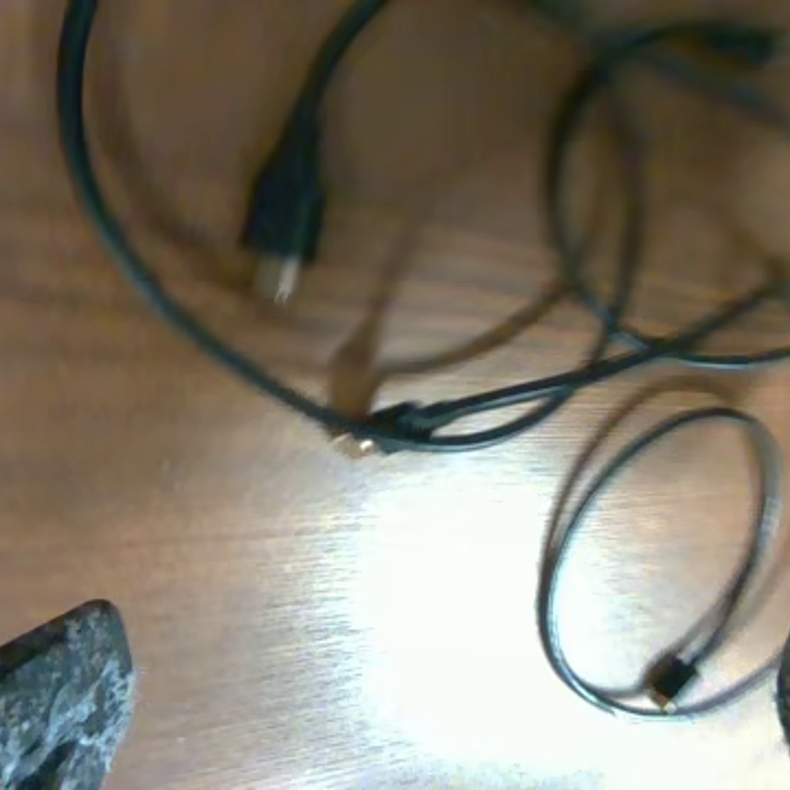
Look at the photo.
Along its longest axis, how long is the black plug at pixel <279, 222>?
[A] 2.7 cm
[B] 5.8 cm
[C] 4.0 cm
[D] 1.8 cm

B

